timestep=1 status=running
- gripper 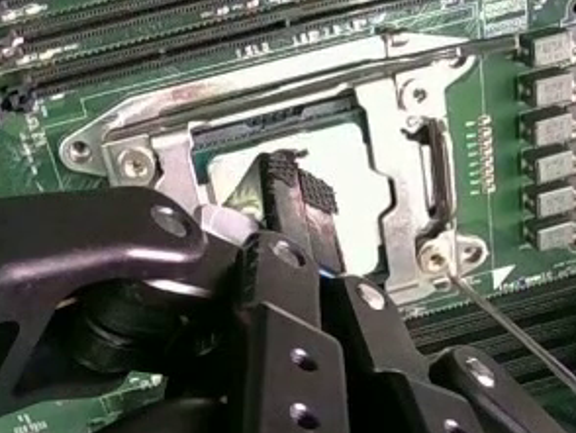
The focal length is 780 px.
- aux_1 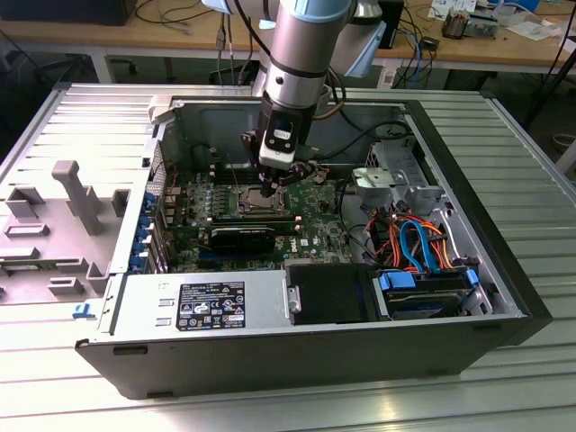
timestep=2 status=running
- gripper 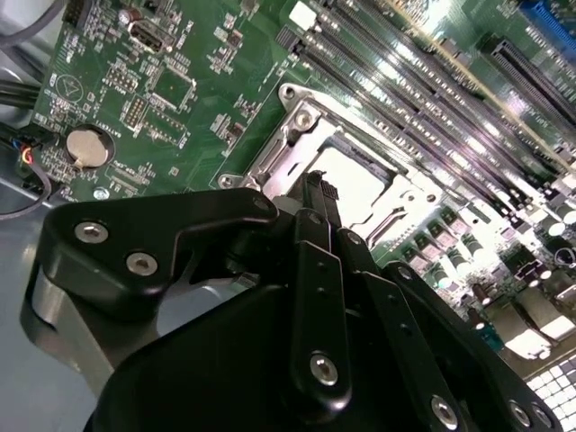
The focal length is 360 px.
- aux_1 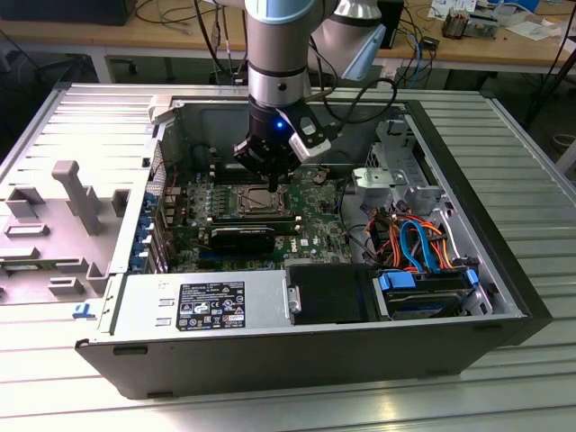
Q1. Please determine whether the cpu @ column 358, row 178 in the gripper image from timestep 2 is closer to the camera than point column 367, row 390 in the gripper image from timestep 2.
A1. No.

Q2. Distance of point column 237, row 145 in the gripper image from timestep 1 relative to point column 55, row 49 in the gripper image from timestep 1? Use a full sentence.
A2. Point column 55, row 49 in the gripper image from timestep 1 and point column 237, row 145 in the gripper image from timestep 1 sit about 4.7 centimeters from each other.

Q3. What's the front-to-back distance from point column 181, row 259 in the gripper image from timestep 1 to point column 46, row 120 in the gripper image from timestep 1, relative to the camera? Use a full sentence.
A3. The depth offset of point column 46, row 120 in the gripper image from timestep 1 relative to point column 181, row 259 in the gripper image from timestep 1 is 6.5 centimeters.

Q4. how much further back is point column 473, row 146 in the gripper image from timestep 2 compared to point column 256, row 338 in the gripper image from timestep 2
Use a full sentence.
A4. Seen from the camera, point column 473, row 146 in the gripper image from timestep 2 lies further off than point column 256, row 338 in the gripper image from timestep 2 by about 10.1 centimeters.

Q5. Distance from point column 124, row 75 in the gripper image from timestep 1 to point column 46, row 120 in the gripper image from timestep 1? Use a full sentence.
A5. The Euclidean distance from point column 46, row 120 in the gripper image from timestep 1 to point column 124, row 75 in the gripper image from timestep 1 measures 2.1 centimeters.

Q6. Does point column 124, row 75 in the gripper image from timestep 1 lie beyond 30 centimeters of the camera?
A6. No.

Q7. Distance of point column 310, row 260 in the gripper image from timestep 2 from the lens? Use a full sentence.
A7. The distance from the camera to point column 310, row 260 in the gripper image from timestep 2 comes out to 9.5 centimeters.

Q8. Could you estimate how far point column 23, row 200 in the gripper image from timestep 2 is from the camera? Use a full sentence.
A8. The distance from the camera to point column 23, row 200 in the gripper image from timestep 2 comes out to 18.2 centimeters.

